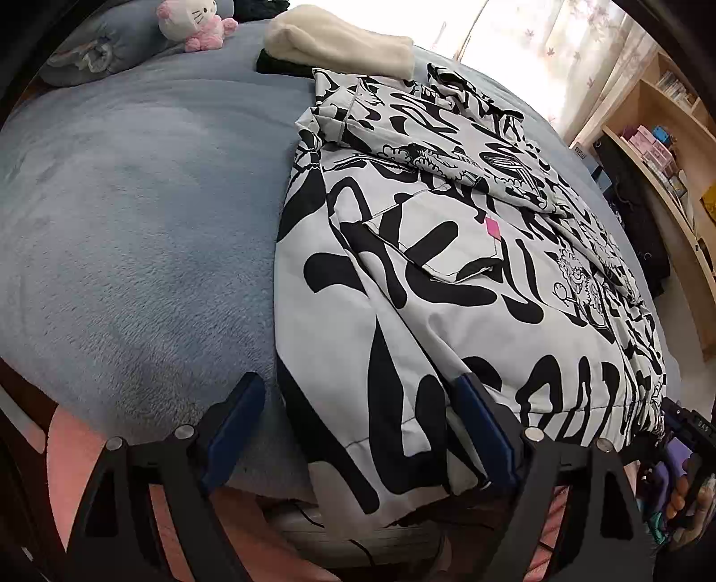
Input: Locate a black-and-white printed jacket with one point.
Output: x=448, y=269
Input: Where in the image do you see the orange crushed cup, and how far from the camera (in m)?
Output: There isn't an orange crushed cup in this view.
